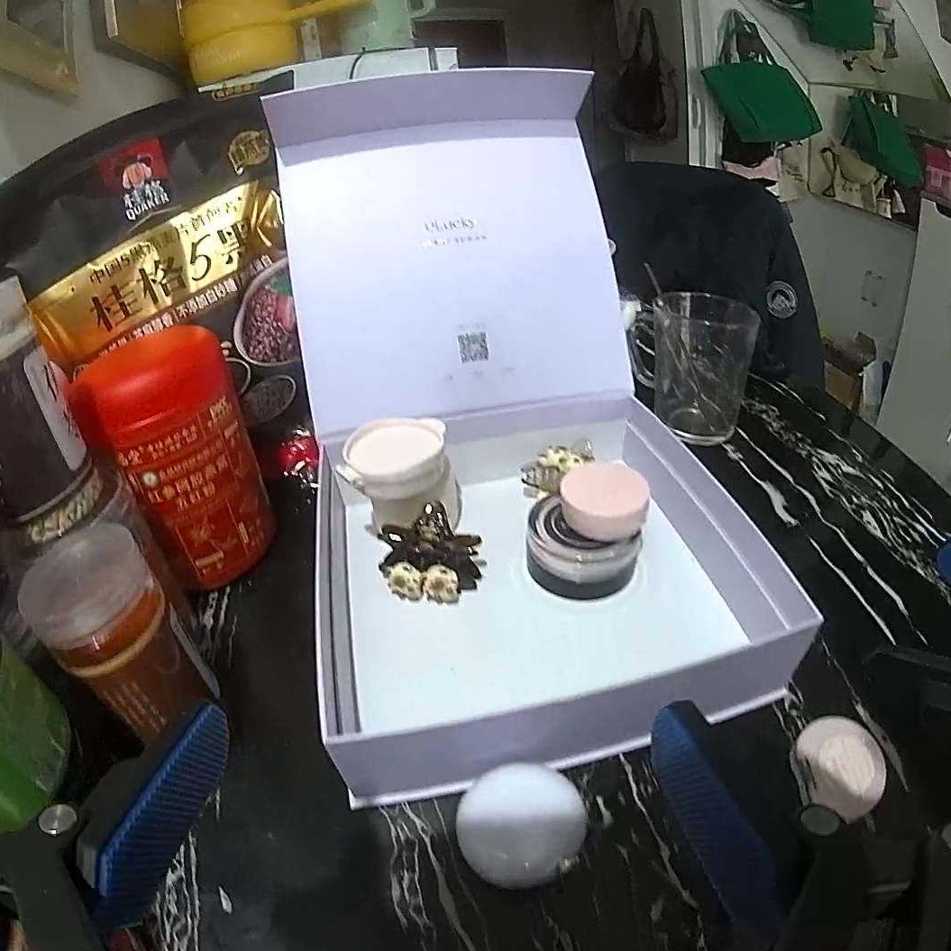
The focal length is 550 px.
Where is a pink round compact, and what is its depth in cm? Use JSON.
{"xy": [606, 499], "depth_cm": 28.7}
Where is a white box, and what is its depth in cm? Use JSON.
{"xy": [441, 206], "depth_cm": 33.0}
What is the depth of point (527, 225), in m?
0.338
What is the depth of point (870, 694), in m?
0.229
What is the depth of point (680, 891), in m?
0.180
